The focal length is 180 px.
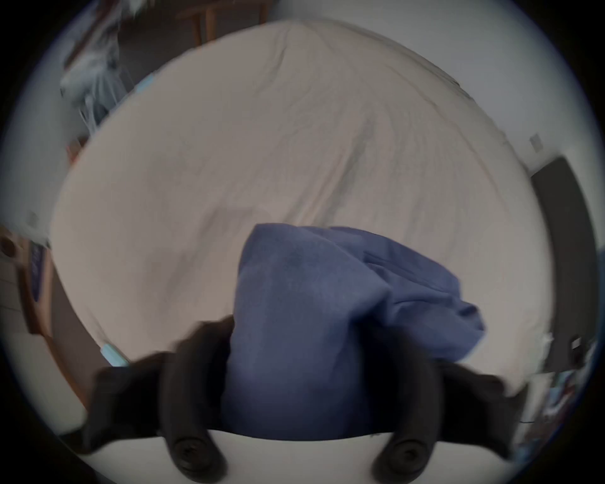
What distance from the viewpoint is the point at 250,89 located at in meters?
0.211

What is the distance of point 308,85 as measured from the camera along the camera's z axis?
0.226 meters
